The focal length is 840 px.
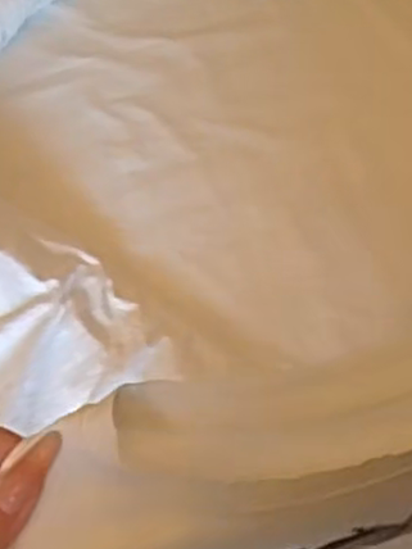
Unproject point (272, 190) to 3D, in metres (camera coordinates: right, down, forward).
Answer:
(0.077, -0.098, 0.961)

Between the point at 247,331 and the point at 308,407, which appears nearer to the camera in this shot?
the point at 308,407

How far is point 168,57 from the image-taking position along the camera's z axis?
42.64 inches

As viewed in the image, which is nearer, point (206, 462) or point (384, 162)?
point (206, 462)

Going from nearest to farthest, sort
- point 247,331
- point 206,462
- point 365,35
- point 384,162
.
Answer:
point 206,462, point 247,331, point 384,162, point 365,35

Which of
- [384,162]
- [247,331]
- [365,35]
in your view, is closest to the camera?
[247,331]

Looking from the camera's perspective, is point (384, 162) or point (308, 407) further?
point (384, 162)

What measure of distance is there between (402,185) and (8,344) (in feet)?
1.469

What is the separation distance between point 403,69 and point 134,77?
344mm

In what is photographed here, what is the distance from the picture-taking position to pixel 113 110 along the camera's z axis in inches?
41.49

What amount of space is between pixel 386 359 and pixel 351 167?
64.3 centimetres

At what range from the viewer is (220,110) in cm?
103.7

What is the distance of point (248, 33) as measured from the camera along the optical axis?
1.083 metres

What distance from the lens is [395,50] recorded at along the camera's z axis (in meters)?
1.024

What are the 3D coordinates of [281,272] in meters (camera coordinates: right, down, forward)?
(0.080, -0.003, 0.886)

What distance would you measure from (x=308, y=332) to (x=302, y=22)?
0.466m

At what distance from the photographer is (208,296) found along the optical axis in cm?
88.6

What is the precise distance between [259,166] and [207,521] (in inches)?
27.68

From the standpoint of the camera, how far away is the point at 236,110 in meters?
1.032

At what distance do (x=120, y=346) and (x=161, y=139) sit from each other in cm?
30.0

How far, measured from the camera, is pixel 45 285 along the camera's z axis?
863 mm

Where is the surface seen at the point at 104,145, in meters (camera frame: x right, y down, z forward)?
(-0.125, -0.160, 1.030)

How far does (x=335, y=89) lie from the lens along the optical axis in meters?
1.018
